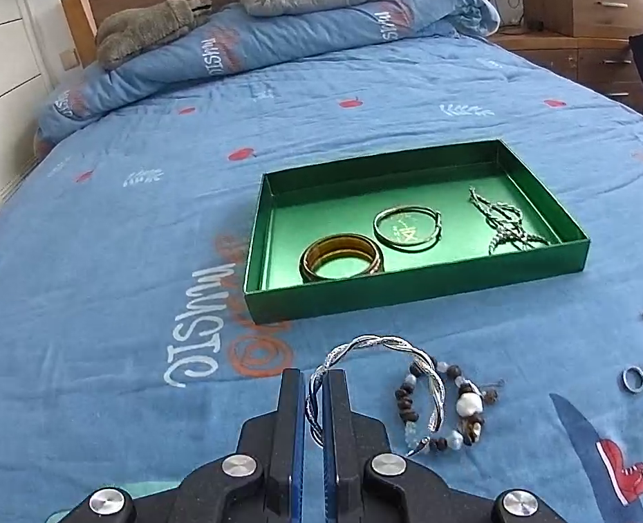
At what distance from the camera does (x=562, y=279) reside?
328mm

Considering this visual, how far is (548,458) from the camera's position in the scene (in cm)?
21.7

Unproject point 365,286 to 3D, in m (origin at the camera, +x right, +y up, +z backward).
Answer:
(0.034, -0.019, -0.332)

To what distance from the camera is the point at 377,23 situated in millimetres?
1158

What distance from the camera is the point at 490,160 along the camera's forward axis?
1.624ft

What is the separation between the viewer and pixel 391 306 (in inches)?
13.52

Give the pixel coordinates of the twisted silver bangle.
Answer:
(376,372)

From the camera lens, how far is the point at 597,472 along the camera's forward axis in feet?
0.65

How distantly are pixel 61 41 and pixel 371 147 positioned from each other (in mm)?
1716

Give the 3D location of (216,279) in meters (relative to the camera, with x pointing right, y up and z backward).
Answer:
(-0.104, -0.017, -0.414)

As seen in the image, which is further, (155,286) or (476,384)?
(155,286)

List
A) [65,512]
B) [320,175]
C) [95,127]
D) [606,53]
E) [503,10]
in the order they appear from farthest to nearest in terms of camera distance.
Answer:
[503,10] > [606,53] > [95,127] > [320,175] > [65,512]

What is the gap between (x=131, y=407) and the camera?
30.6cm

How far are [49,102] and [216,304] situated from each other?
1248mm

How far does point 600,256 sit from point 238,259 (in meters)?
0.36

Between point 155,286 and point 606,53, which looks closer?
point 155,286

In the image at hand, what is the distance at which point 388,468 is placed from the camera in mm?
71

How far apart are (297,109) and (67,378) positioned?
654 millimetres
